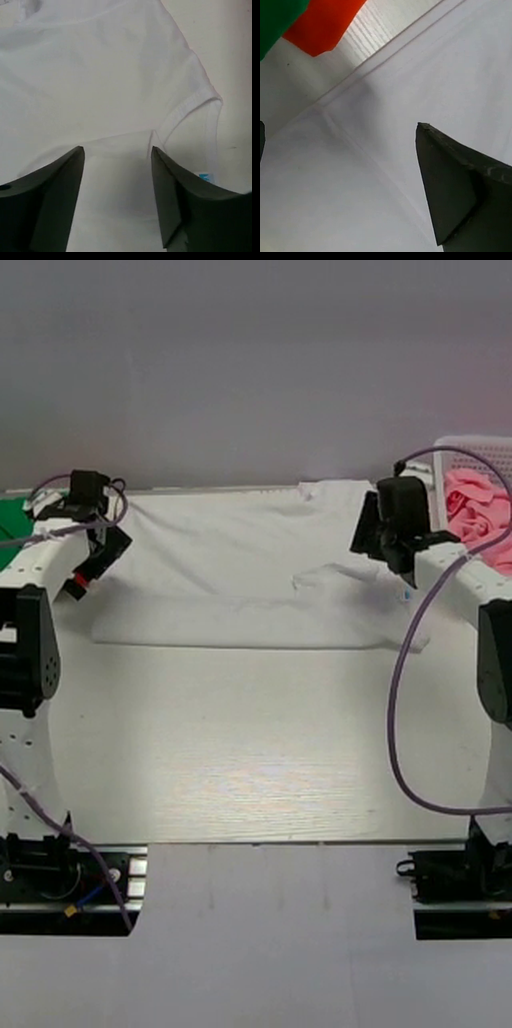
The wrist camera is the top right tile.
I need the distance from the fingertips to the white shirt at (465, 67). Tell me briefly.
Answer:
Looks like 117 mm.
